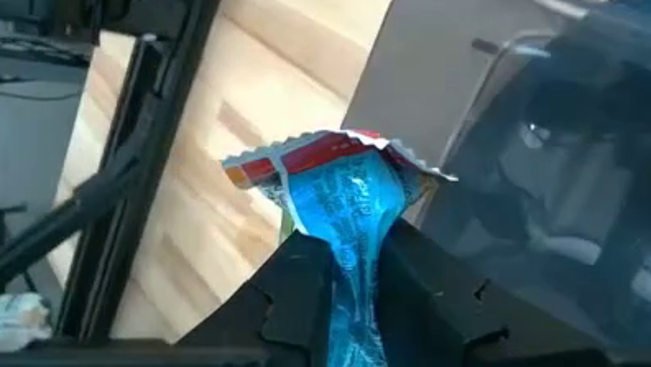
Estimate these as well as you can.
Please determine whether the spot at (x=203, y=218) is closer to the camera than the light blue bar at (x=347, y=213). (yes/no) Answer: No
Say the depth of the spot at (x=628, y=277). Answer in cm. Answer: Around 21.5 cm
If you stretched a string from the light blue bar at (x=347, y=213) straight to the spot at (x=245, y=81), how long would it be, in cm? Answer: Around 31.3 cm
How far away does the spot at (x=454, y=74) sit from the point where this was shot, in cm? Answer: Around 24.5 cm
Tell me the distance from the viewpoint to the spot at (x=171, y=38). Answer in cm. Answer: Around 40.9 cm
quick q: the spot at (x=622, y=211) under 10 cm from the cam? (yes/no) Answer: No
